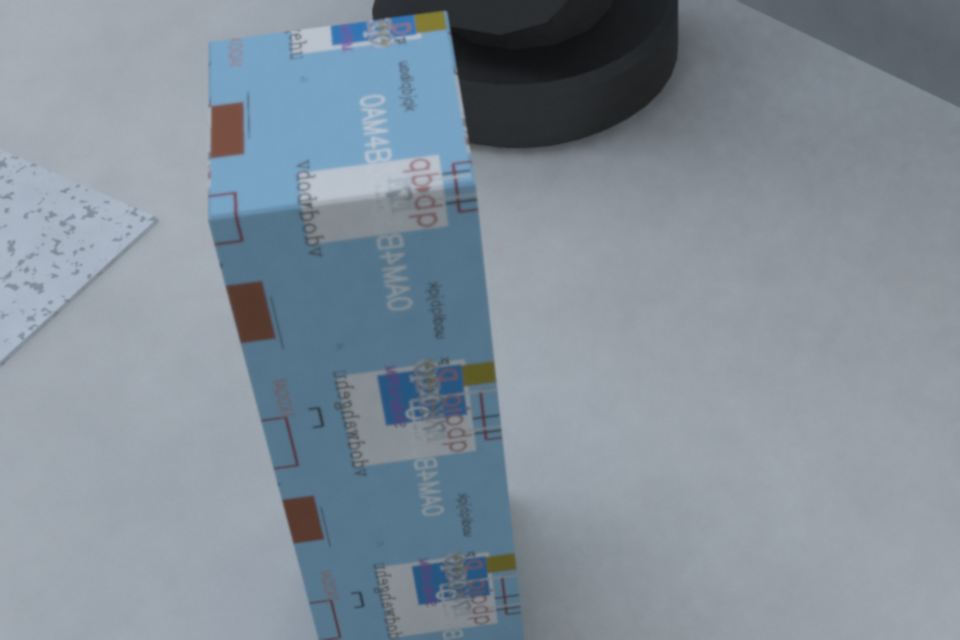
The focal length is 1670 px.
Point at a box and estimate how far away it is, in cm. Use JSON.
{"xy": [367, 322], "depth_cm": 43.2}
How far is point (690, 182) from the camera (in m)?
0.710
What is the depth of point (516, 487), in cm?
60.4
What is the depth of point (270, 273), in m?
0.416
